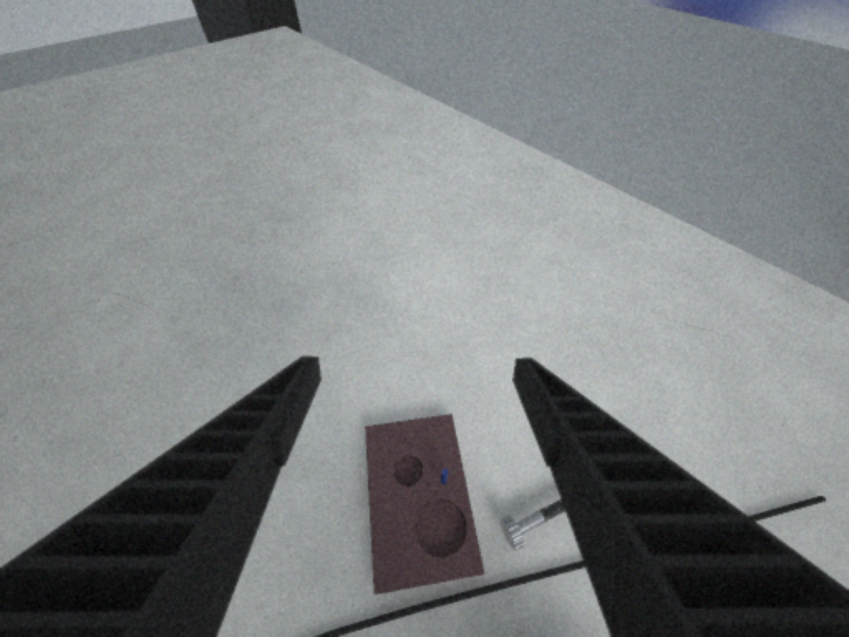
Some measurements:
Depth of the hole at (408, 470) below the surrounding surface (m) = 0.009 m
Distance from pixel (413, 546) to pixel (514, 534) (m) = 0.063 m
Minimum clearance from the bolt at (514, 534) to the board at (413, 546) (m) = 0.017 m
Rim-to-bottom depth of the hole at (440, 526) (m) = 0.008 m
